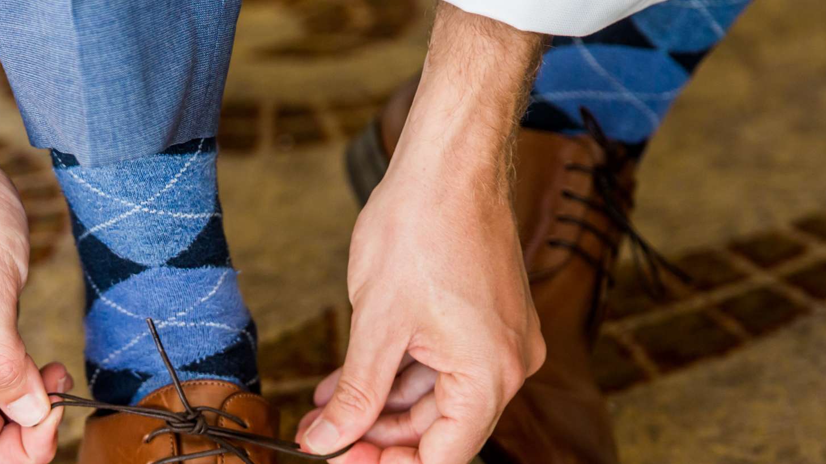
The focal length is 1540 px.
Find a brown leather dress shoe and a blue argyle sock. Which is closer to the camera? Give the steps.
Brown leather dress shoe: pixel (567, 308), depth: about 78.5 cm
Blue argyle sock: pixel (157, 272), depth: about 68.9 cm
Comparison: 68.9 < 78.5
Answer: blue argyle sock
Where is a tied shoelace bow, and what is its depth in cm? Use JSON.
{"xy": [199, 430], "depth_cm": 66.0}
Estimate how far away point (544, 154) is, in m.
0.804
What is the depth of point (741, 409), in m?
0.826
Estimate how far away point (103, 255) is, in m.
0.692
